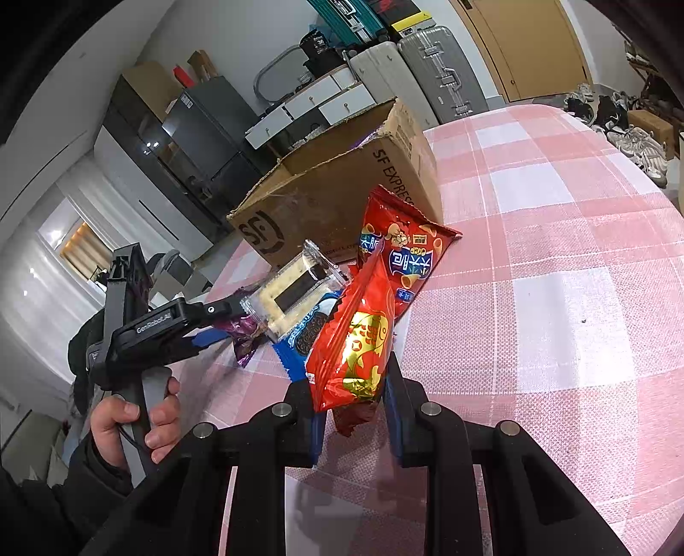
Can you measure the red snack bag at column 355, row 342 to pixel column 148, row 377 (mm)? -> 221 mm.
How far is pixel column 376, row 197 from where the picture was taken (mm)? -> 184 mm.
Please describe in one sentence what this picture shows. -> In an indoor room, two grippers are positioned at a table with a checked cloth, where packaged snacks lie in front of an open cardboard box, with luggage, shoes and furniture in the background.
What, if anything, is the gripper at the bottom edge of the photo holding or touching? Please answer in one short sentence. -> It is holding a shiny red snack package with yellow markings between its jaws.
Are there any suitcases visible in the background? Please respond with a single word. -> Yes
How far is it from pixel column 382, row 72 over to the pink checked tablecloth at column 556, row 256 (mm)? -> 1935 mm.
